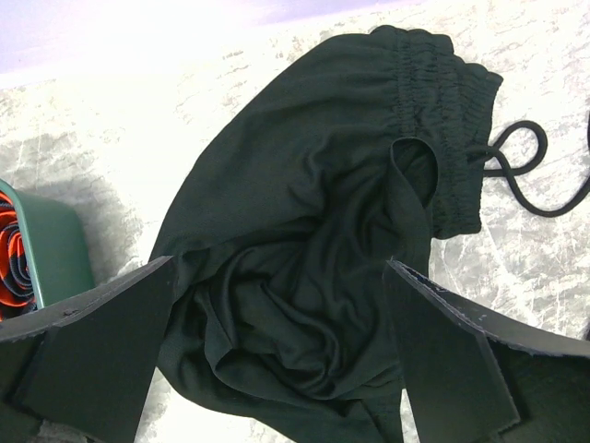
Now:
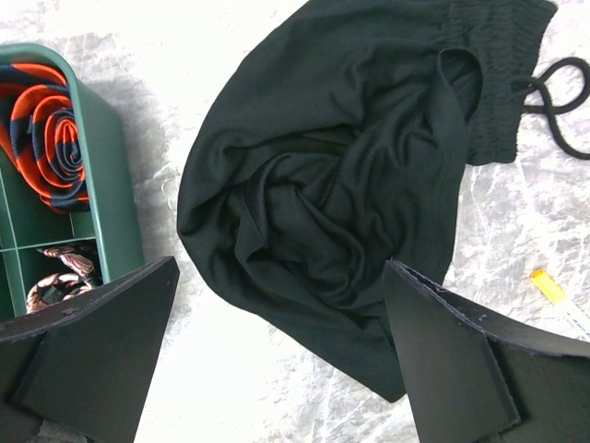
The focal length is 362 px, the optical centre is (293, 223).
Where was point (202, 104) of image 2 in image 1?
[163, 196]
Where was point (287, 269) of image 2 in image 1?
[260, 364]
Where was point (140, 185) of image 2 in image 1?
[104, 284]
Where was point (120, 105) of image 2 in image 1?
[79, 204]
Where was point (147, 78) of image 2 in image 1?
[105, 175]
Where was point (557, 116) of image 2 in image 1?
[517, 177]
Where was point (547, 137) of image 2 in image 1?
[510, 198]
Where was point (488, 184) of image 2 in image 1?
[458, 249]
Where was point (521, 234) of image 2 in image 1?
[497, 297]
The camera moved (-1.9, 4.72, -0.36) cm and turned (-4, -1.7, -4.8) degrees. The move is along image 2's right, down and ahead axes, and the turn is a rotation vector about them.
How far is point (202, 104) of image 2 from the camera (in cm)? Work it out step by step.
In image 1: (163, 196)
Lens distortion: small
Without the rotation = (163, 196) rotated by (4, 1.7, 4.8) degrees = (178, 160)
Parallax in y = 160 - 104 = 56 px
Pixels from centre = 160 - 223 = -63 px
Depth = (focal length * move down - pixels from centre * move ahead) / parallax = (362 * 4.72 - (-63) * (-0.36)) / 56 = (1708.64 - 22.68) / 56 = 1685.96 / 56 = 30.1 cm
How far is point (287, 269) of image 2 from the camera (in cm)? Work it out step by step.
In image 1: (260, 364)
Lens distortion: small
Without the rotation = (260, 364) rotated by (4, 1.7, 4.8) degrees = (261, 333)
Parallax in y = 333 - 269 = 64 px
Pixels from centre = 333 - 223 = 110 px
Depth = (focal length * move down - pixels from centre * move ahead) / parallax = (362 * 4.72 - 110 * (-0.36)) / 64 = (1708.64 - (-39.6)) / 64 = 1748.24 / 64 = 27.3 cm
